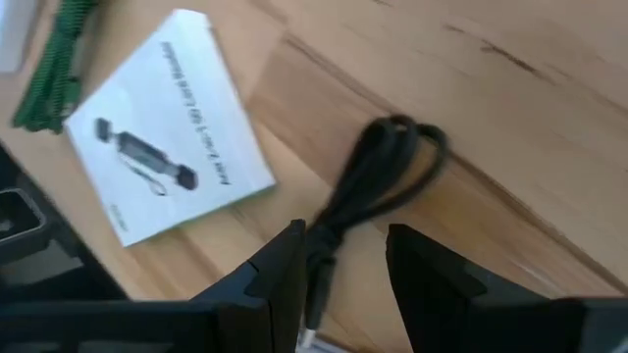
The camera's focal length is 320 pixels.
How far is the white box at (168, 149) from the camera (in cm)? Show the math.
Real size ≈ 8.3 cm
Edges: (130, 57), (197, 217)
Size in the image = √((197 − 130)² + (217 − 57)²) = 173 px
Depth = focal length × real size / size in the image = 320 × 8.3 / 173 = 15.4 cm
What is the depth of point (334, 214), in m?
0.126
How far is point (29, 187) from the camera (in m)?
0.251
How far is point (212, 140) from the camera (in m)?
0.143
